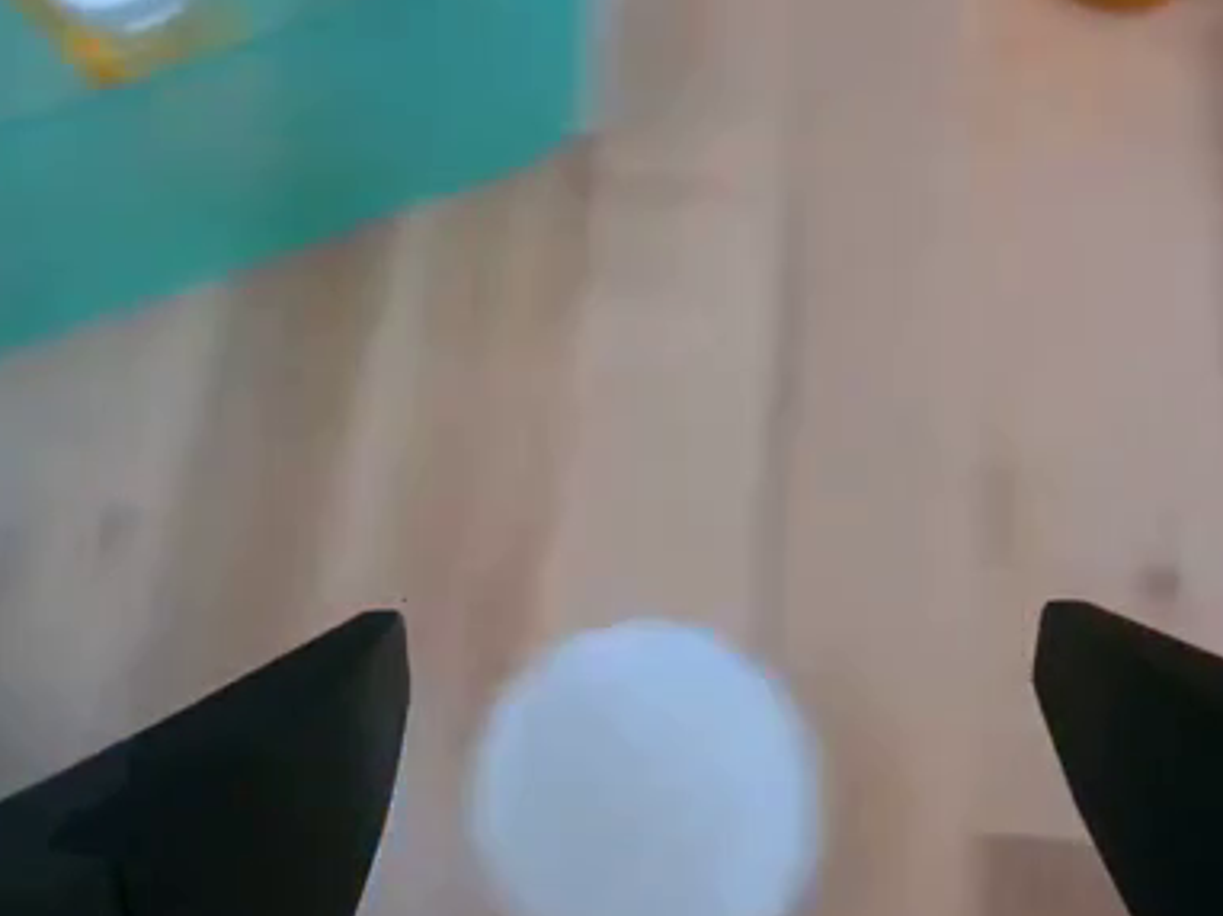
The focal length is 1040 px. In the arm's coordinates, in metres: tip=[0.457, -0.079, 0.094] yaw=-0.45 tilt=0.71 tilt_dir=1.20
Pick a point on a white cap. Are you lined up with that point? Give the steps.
White cap: at (645, 799)
Spot straight below the gripper: (714, 697)
Gap right in the image: about -0.009 m
Gap up in the image: about -0.013 m
Image right, in the arm's axes = (cos(yaw), sin(yaw)) = (cos(-0.45), sin(-0.45)) = (0.900, -0.435)
Image up, in the arm's axes = (-sin(yaw), cos(yaw)) = (0.435, 0.900)
Move = gap right * image right + gap up * image up = -0.009 * (0.900, -0.435) + (-0.013) * (0.435, 0.900) = (-0.014, -0.008) m
New position = tip + move = (0.457, -0.079) + (-0.014, -0.008) = (0.443, -0.087) m
Distance to move = sqrt((-0.014)^2 + (-0.008)^2) = 0.016 m
Lined up (within 0.02 m)? 0.016 < 0.02, so yes
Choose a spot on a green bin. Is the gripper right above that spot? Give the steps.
Green bin: at (68, 206)
Spot straight below the gripper: (714, 697)
Gap right in the image: about -0.119 m
Gap up in the image: about 0.098 m
Image right, in the arm's axes = (cos(yaw), sin(yaw)) = (cos(-0.45), sin(-0.45)) = (0.900, -0.435)
Image up, in the arm's axes = (-sin(yaw), cos(yaw)) = (0.435, 0.900)
Move = gap right * image right + gap up * image up = -0.119 * (0.900, -0.435) + 0.098 * (0.435, 0.900) = (-0.064, 0.140) m
New position = tip + move = (0.457, -0.079) + (-0.064, 0.140) = (0.393, 0.061) m
Distance to move = sqrt((-0.064)^2 + 0.140^2) = 0.154 m
Lined up (within 0.02 m)? 0.154 >= 0.02, so no
